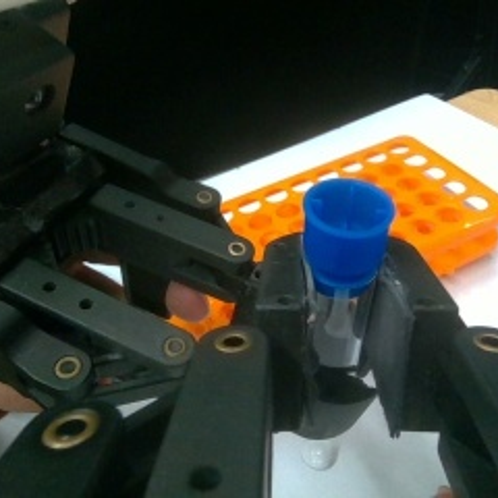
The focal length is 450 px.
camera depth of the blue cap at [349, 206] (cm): 7.0
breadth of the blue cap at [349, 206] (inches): 0.5
